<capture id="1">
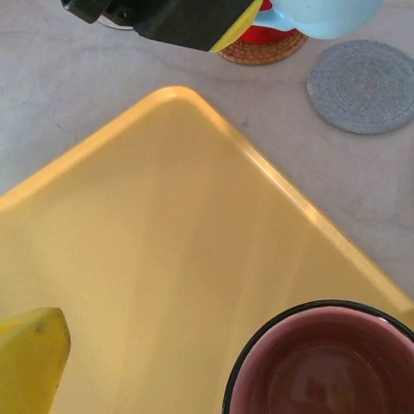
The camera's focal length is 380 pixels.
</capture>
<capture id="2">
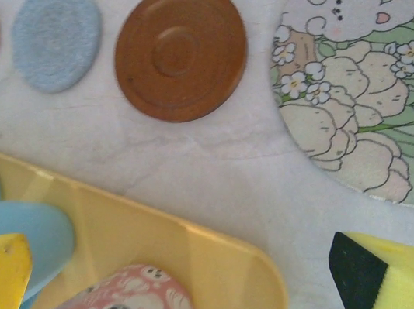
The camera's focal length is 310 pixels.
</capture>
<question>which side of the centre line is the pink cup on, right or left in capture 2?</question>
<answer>left</answer>
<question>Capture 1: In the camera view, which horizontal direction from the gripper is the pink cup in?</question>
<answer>right</answer>
